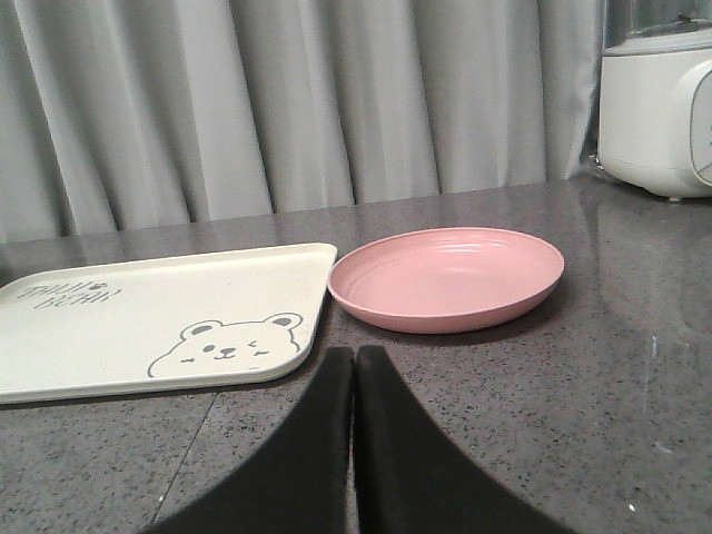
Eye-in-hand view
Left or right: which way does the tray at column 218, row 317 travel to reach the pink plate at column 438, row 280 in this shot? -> right
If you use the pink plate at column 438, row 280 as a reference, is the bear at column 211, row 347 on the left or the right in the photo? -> left
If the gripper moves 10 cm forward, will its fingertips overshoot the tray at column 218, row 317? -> no
